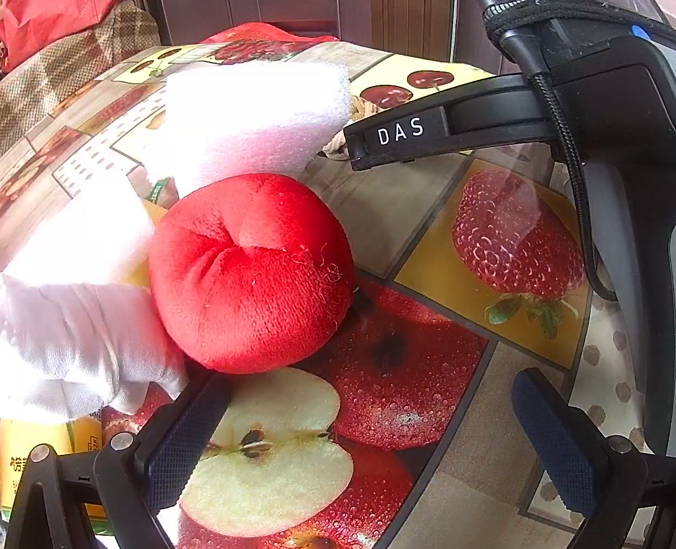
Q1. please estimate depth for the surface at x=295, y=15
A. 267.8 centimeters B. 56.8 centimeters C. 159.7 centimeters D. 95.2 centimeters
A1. B

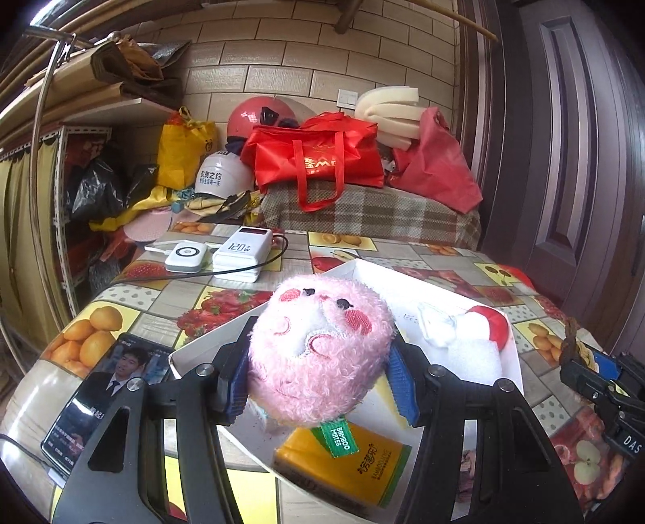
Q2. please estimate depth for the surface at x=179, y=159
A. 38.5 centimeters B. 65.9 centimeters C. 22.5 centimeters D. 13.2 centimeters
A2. B

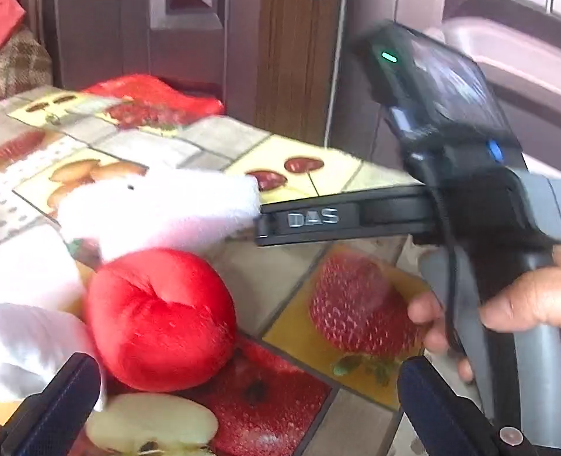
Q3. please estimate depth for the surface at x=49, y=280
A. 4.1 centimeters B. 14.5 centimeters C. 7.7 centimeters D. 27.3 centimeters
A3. B

